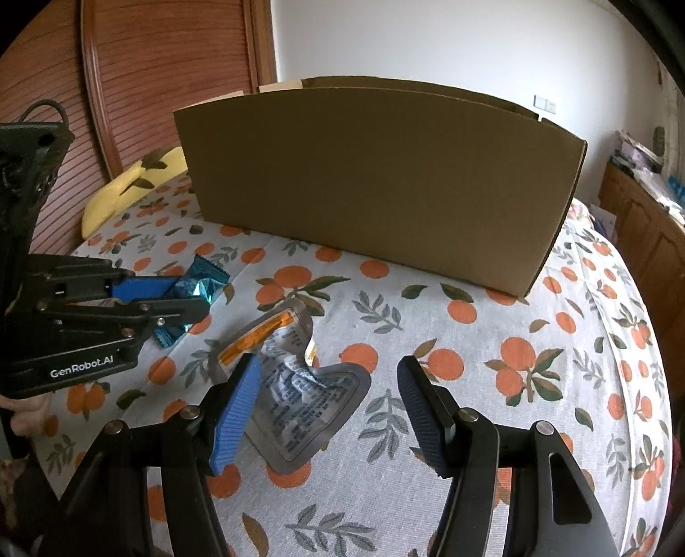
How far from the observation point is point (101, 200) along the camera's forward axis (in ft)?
1.408

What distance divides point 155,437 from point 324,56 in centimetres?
222.2

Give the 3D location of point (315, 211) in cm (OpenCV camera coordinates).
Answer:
(-1.9, -5.0, 20.0)

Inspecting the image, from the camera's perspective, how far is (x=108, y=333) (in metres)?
0.089

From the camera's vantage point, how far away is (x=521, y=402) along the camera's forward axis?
0.393 ft

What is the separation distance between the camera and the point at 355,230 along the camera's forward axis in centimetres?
19.8

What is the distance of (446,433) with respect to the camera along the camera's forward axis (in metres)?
0.067

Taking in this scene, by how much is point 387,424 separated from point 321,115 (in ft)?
0.569

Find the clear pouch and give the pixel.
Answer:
(300, 394)

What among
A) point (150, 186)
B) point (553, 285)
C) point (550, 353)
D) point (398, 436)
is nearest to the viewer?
point (398, 436)

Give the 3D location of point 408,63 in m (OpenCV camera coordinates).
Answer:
(0.454, -1.428, 1.390)

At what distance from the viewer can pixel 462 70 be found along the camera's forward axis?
4.219ft

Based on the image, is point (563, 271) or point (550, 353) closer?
point (550, 353)

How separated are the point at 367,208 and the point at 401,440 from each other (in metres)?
0.142

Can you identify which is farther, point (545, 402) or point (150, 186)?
point (150, 186)

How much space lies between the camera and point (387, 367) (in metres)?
0.143

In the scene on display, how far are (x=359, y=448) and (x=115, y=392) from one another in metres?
0.151

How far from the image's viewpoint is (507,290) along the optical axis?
0.177m
